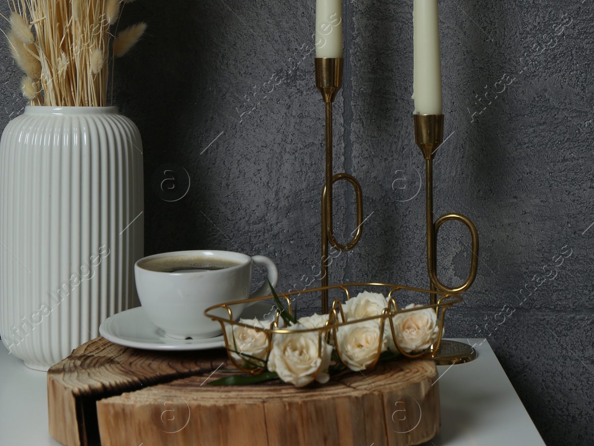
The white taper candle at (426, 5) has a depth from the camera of 37.9 in.
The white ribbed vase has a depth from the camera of 37.3 in.
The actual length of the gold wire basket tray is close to 7.7 in.
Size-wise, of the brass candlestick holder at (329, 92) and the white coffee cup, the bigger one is the brass candlestick holder.
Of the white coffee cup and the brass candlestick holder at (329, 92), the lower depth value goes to the white coffee cup.
